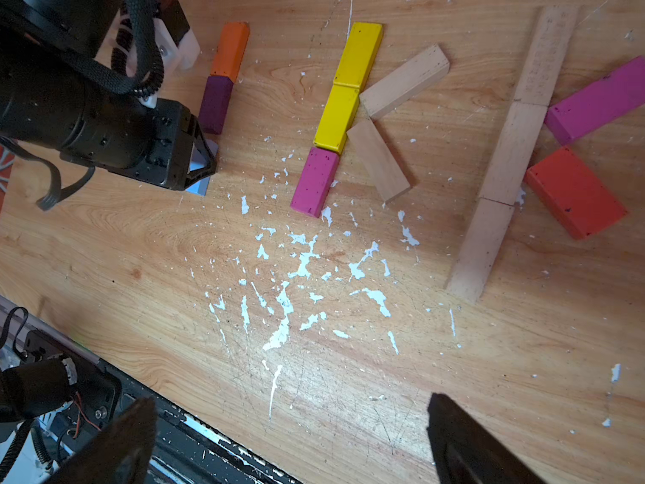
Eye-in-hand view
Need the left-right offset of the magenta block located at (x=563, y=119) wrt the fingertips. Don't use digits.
twenty centimetres right
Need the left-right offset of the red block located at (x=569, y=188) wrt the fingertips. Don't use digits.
twenty centimetres right
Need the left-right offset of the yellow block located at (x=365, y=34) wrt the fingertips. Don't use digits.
seven centimetres right
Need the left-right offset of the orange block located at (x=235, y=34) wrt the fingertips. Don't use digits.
seven centimetres left
